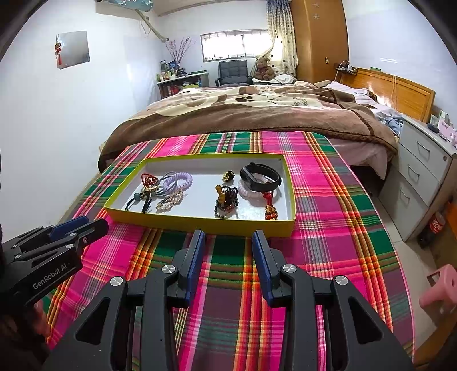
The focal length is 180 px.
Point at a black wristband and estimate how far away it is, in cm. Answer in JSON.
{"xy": [246, 173], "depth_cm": 26.1}
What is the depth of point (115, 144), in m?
0.779
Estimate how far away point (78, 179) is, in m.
1.113
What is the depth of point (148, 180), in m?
0.298
